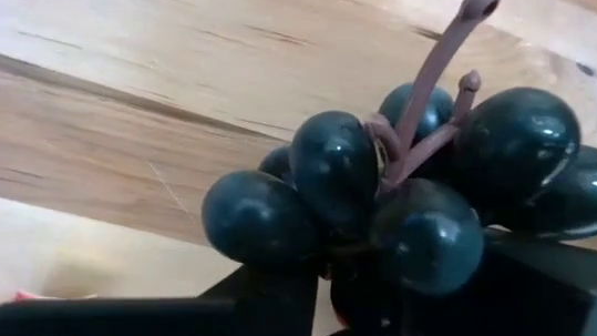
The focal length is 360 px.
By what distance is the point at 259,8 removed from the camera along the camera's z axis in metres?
0.078

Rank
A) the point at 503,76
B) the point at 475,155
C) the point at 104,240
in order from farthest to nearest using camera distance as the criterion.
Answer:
the point at 104,240, the point at 503,76, the point at 475,155

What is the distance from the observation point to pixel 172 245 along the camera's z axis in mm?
115

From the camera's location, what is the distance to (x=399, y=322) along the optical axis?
72 mm

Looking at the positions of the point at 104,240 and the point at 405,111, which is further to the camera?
the point at 104,240

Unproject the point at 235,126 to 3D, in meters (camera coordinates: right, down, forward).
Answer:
(-0.016, -0.011, 0.093)

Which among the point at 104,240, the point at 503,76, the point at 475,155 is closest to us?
the point at 475,155

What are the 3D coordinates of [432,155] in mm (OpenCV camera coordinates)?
(27, -2, 71)

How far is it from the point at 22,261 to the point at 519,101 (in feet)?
0.477

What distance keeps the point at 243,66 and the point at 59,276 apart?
0.095 metres

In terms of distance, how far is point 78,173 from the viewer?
0.101 metres

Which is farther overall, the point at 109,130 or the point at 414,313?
the point at 109,130

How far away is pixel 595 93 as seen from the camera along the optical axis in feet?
0.283

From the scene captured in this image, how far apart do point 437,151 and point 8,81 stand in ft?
0.325

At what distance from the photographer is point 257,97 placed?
0.291 ft

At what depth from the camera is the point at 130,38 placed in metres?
0.082

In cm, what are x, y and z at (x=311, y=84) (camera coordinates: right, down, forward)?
(0.3, -2.0, 8.7)

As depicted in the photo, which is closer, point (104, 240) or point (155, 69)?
point (155, 69)

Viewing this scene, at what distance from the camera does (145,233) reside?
4.42 inches

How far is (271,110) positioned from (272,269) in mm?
41

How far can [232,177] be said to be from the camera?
2.74 inches

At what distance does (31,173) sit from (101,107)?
0.031m

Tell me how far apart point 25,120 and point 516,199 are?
0.114m
